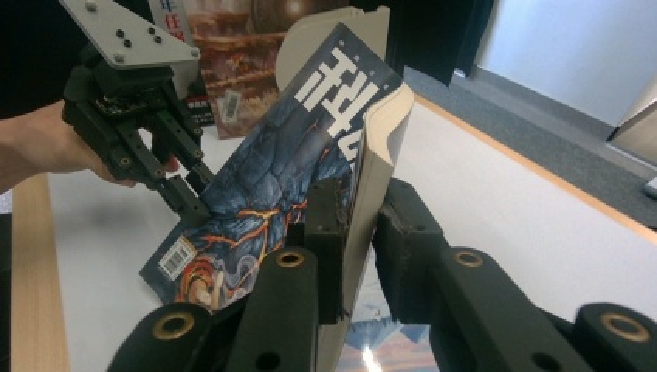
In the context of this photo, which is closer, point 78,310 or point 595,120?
point 78,310

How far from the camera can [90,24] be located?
20.0 cm

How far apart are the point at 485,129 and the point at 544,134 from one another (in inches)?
10.52

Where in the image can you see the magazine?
(271, 179)

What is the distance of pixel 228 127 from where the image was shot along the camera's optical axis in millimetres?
458

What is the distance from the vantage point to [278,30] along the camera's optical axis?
0.398 metres

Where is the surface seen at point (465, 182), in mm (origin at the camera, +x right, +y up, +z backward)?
(165, 4, -402)

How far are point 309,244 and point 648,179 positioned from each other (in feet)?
5.932

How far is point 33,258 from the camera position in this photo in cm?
33.1

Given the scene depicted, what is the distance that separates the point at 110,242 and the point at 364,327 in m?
0.271

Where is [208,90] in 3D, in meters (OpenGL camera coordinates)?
(-0.150, 0.119, -0.421)

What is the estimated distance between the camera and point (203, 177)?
26.5 centimetres

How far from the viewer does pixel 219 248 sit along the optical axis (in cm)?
23.1

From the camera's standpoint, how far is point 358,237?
0.089m

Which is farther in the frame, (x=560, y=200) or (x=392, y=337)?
(x=560, y=200)

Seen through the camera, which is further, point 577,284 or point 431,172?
point 431,172

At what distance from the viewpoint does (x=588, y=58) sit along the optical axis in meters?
1.441

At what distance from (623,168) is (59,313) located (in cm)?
184.0
